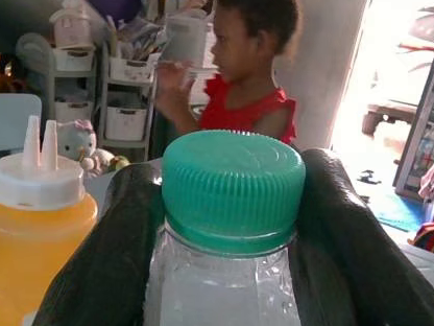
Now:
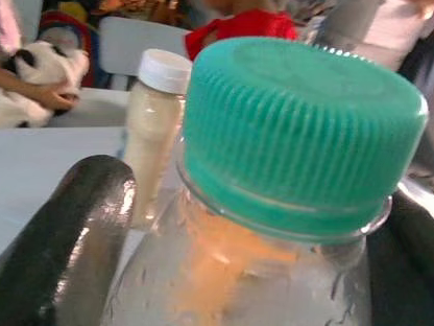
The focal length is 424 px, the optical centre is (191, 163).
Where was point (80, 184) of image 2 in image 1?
on the gripper
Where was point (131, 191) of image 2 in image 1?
moved
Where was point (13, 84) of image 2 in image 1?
out of view
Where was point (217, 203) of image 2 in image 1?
moved
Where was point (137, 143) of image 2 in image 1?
out of view
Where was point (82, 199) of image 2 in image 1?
on the gripper
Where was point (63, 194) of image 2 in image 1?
on the gripper
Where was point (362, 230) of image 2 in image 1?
on the gripper
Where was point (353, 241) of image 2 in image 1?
on the gripper
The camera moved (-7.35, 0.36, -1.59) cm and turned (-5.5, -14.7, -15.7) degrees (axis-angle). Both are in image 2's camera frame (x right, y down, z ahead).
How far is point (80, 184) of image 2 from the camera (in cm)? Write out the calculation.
Match in image 1: it moves with the camera, so can't triangulate
Estimated depth ≈ 7.9 cm
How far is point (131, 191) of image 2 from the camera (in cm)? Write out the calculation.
Match in image 1: it moved, so can't triangulate
Estimated depth ≈ 9.0 cm
